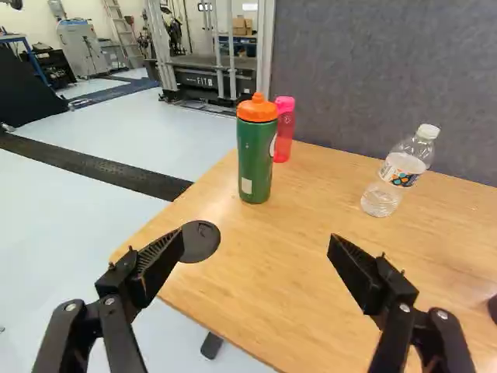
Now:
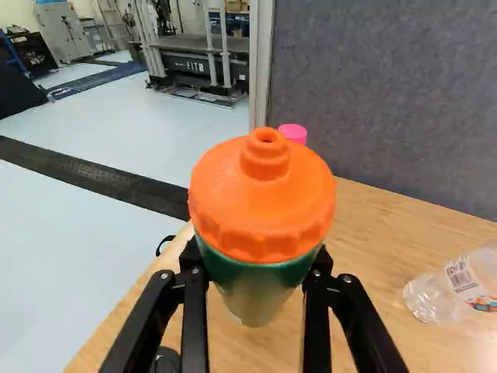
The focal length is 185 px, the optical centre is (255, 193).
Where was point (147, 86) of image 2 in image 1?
[160, 99]
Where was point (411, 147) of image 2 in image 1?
[372, 118]
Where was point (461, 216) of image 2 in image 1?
hidden
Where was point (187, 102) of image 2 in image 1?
[196, 113]
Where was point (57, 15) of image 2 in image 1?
[79, 35]
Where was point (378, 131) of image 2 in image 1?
[348, 108]
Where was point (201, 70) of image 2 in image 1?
[210, 84]
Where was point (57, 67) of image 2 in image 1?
[75, 81]
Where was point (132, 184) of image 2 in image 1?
[147, 179]
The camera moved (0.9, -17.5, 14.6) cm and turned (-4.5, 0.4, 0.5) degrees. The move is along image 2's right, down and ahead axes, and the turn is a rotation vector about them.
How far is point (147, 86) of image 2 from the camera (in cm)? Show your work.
Match in image 1: (160, 99)
Lens distortion: small
With the camera's turn undone = (160, 99) rotated by (4.5, -0.4, -0.5) degrees = (153, 80)
Disparity in x = 153 - 147 = 6 px, too small to triangulate
Depth by eye ≈ 287.7 cm
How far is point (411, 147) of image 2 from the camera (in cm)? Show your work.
Match in image 1: (372, 118)
Lens distortion: small
With the camera's turn undone = (372, 118) rotated by (4.5, -0.4, -0.5) degrees = (374, 100)
Disparity in y = 100 - 147 = -47 px
Pixels from centre = 100 - 193 = -93 px
Depth = (focal length * move down - pixels from centre * move ahead) / disparity = (185 * (-17.5) - (-93) * 14.6) / (-47) = (-3237.5 - (-1357.8)) / (-47) = -1879.7 / (-47) = 40.0 cm
